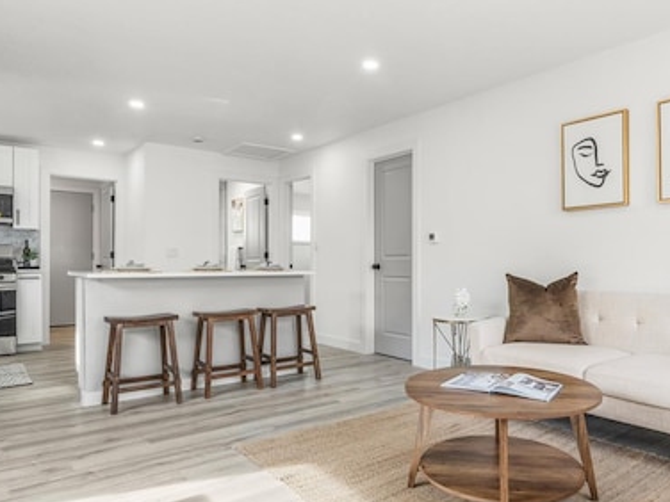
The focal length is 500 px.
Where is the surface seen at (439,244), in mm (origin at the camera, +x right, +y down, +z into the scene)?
(1017, -56, 4742)

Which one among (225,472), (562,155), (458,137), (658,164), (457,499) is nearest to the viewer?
(457,499)

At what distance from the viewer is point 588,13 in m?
2.92

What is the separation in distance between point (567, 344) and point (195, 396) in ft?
9.22

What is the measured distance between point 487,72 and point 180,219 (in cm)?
448

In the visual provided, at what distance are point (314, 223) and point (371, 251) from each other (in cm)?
117

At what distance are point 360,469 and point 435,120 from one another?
345cm

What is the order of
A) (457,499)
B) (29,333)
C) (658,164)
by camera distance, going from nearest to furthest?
(457,499) < (658,164) < (29,333)

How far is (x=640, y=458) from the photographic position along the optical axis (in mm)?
2430

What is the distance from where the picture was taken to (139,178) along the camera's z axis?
22.8 ft

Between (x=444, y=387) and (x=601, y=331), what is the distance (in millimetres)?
1617

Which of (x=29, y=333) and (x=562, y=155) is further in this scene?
(x=29, y=333)

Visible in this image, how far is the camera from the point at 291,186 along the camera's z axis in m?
7.48

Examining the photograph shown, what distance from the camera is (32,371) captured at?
525 centimetres

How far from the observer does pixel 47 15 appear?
335 cm

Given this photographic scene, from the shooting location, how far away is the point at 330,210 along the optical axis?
248 inches

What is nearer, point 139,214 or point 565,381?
point 565,381

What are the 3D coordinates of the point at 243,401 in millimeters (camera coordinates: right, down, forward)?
(-659, 1128, 3846)

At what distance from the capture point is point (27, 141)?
22.5 ft

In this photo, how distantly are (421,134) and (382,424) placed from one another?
2.98 metres

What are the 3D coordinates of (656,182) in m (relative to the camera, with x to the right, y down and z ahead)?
(2.11, -0.45, 3.07)

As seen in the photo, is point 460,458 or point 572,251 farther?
point 572,251

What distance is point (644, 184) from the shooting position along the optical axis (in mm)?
3155
